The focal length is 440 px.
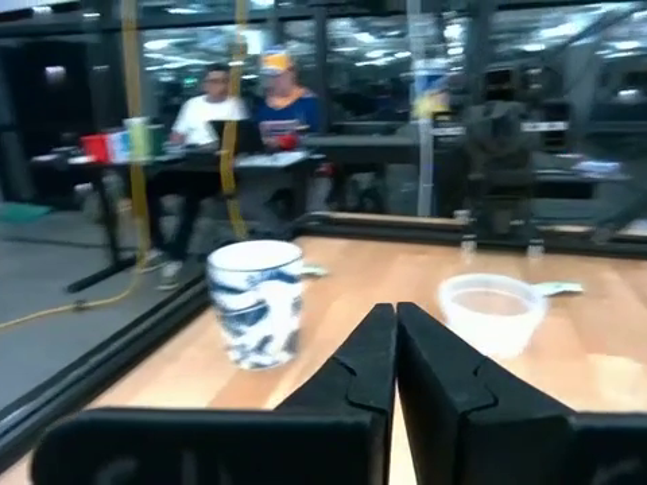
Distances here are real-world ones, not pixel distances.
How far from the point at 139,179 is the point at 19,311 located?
3.395ft

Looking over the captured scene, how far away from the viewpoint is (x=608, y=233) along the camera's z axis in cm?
66.1

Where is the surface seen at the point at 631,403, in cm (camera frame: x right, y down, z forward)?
(26.0, 13.6, 34.7)

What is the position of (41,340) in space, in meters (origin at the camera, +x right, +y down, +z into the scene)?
(-1.400, 0.486, 2.239)

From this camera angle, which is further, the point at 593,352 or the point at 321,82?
the point at 321,82

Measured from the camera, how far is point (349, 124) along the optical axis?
4.024 feet

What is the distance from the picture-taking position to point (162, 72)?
368.4 centimetres

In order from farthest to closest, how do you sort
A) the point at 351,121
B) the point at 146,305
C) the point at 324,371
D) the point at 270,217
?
the point at 270,217 > the point at 146,305 > the point at 351,121 > the point at 324,371

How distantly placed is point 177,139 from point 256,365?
2.823m

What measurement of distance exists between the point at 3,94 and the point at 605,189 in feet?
16.017

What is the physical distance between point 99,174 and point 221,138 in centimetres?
94.4

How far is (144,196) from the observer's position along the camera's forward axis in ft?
8.927

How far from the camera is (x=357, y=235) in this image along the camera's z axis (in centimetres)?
80.2

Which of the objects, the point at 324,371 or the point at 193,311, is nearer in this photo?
the point at 324,371

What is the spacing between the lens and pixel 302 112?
2.806 m

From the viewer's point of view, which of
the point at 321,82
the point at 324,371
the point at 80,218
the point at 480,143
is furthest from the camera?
the point at 80,218

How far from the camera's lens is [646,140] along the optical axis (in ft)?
8.848

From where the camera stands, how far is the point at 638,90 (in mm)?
2673

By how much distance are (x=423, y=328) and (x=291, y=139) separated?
103.53 inches

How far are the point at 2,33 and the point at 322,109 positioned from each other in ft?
13.606

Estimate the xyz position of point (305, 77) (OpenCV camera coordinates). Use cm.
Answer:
(-11.8, -111.4, 296.2)

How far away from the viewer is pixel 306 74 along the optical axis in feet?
9.777

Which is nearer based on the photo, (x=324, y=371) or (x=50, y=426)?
(x=324, y=371)
